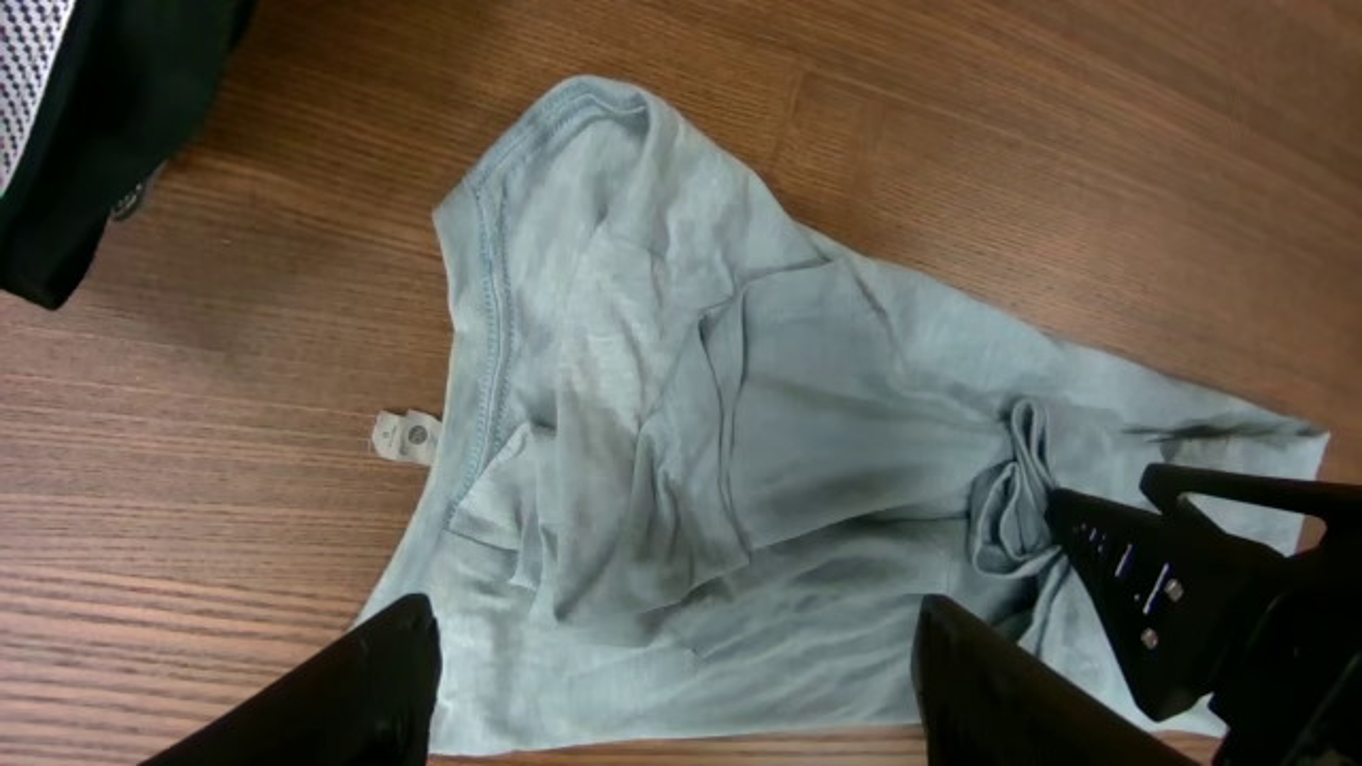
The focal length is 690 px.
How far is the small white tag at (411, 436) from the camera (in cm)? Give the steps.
Real span ≈ 2.1 cm
Edges: (374, 431), (437, 440)
Span in pixels = sqrt((437 - 374)^2 + (440 - 431)^2) = 64 px
Distance = focal length * real span / span in pixels = 690 * 2.1 / 64 = 22.6 cm
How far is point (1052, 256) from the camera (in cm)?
30.4
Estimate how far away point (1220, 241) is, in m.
0.33
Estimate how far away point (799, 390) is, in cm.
27.5
